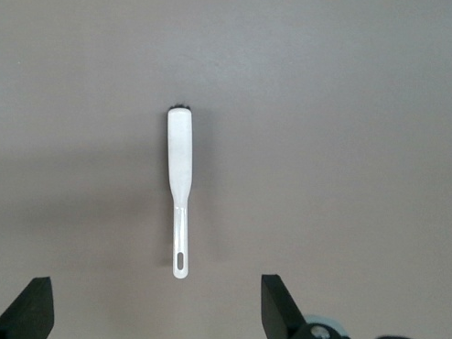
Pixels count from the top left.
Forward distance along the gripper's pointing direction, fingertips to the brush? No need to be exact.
approximately 42 centimeters
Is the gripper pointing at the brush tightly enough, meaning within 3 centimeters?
no
